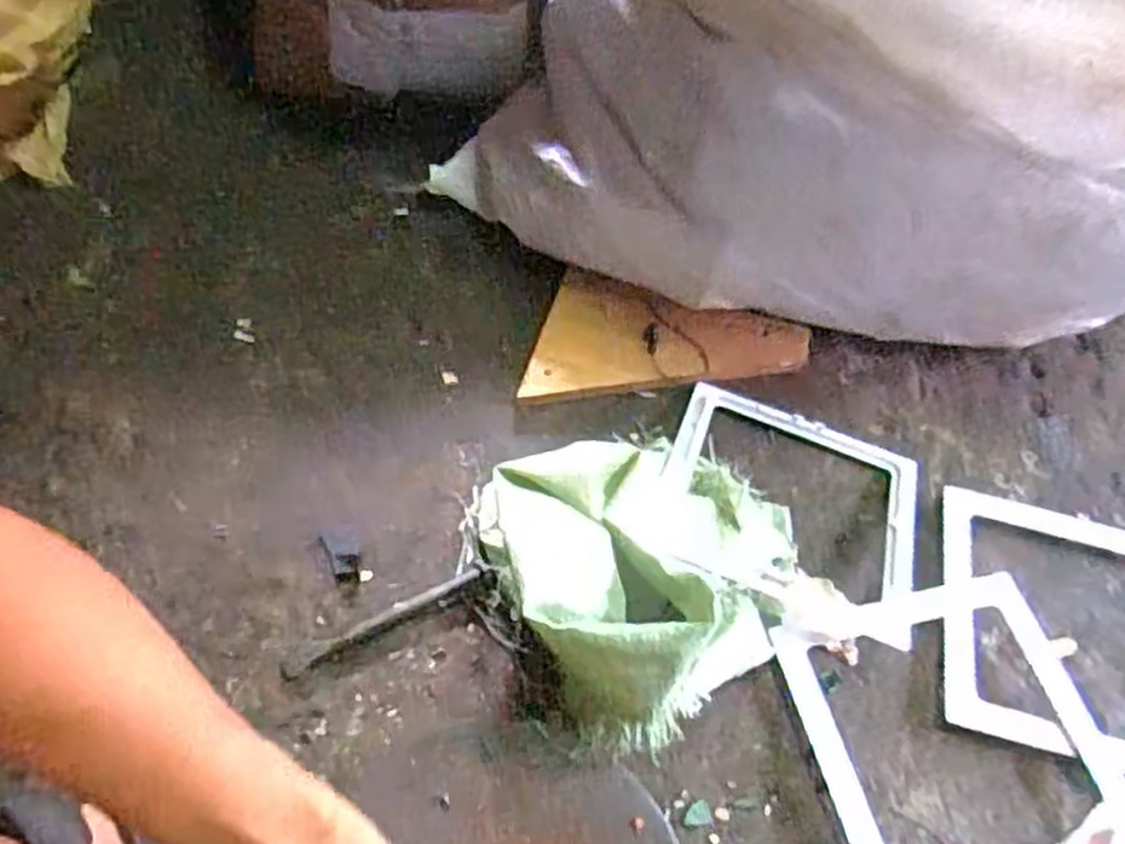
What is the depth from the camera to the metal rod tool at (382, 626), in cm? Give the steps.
Opposite edges: (280, 672), (489, 572)
Actual size across the line of sight: about 18.0 cm
Size in pixels = sqrt((489 - 280)^2 + (672 - 572)^2) = 232 px
Focal length: about 850 px
Depth = focal length * actual size / size in pixels = 850 * 18.0 / 232 = 65.9 cm
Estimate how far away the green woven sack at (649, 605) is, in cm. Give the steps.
Opposite edges: (479, 539), (794, 541)
Actual size across the line of sight: about 24.0 cm
Size in pixels = sqrt((794 - 479)^2 + (541 - 539)^2) = 315 px
Depth = focal length * actual size / size in pixels = 850 * 24.0 / 315 = 64.8 cm
